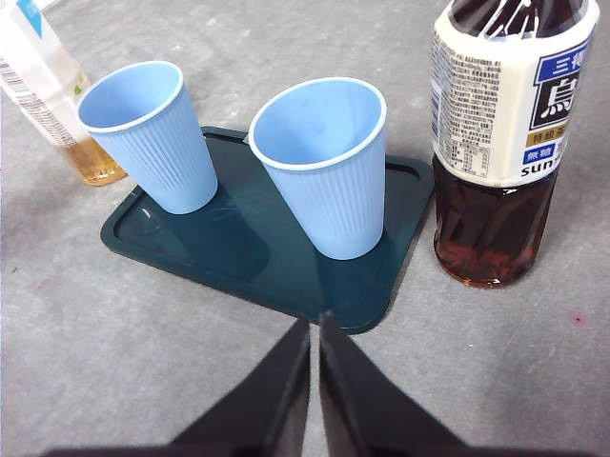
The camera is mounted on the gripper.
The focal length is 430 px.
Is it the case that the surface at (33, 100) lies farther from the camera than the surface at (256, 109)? No.
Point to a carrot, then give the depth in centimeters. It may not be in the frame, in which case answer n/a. n/a
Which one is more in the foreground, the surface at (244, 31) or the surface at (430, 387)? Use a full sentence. Of the surface at (244, 31) and the surface at (430, 387), the one in front from the camera's view is the surface at (430, 387).
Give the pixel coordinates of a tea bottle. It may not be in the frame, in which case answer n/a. (496, 133)
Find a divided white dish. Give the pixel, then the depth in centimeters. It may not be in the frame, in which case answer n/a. n/a
